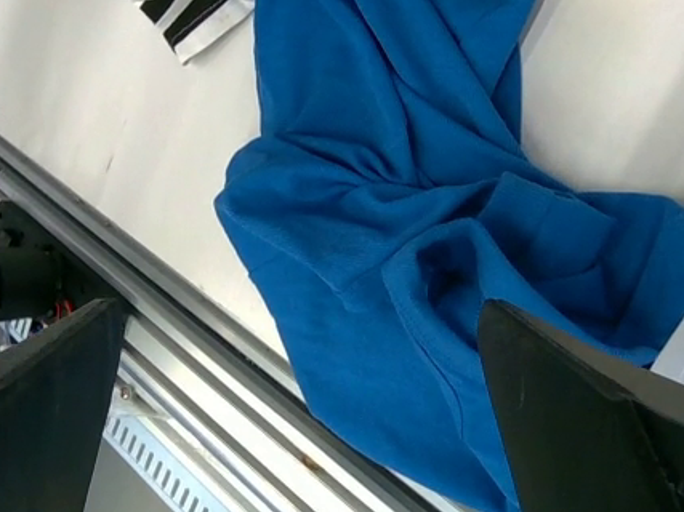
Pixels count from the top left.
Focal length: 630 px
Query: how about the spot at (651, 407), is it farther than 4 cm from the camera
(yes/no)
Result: yes
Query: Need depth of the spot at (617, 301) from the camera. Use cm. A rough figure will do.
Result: about 31 cm
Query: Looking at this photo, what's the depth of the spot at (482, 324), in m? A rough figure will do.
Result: about 0.15 m
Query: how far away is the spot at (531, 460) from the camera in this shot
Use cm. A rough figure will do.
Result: about 12 cm
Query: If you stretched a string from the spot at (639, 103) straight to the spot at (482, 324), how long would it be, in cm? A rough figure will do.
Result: about 21 cm
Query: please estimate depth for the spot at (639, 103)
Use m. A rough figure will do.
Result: about 0.31 m
